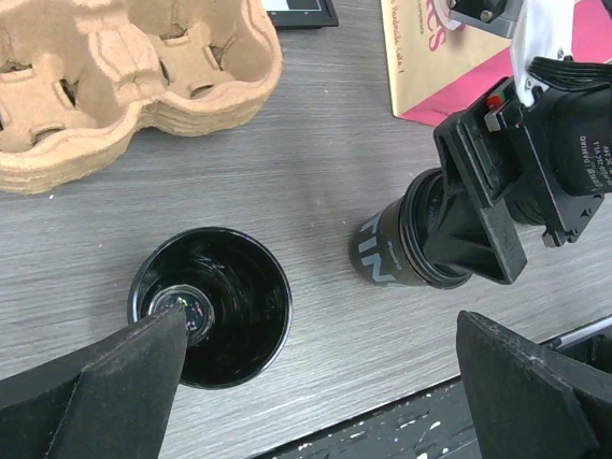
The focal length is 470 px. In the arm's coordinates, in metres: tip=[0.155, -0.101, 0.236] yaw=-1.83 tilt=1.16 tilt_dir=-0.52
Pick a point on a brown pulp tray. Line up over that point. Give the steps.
Brown pulp tray: pixel (41, 77)
Where the gripper would land: (171, 342)
Offset right in the image ≈ -0.101 m
Offset up in the image ≈ 0.161 m
Image right, in the arm's axes = (cos(yaw), sin(yaw)) = (cos(-1.83), sin(-1.83)) = (-0.256, -0.967)
Image up, in the arm's axes = (-sin(yaw), cos(yaw)) = (0.967, -0.256)
Move = offset right × image right + offset up × image up = -0.101 × (-0.256, -0.967) + 0.161 × (0.967, -0.256) = (0.182, 0.056) m
Target = tip + move = (0.155, -0.101) + (0.182, 0.056) = (0.337, -0.045) m
Length of the move = √(0.182² + 0.056²) = 0.190 m
Already lined up (within 0.02 m)? 0.190 ≥ 0.02, so no
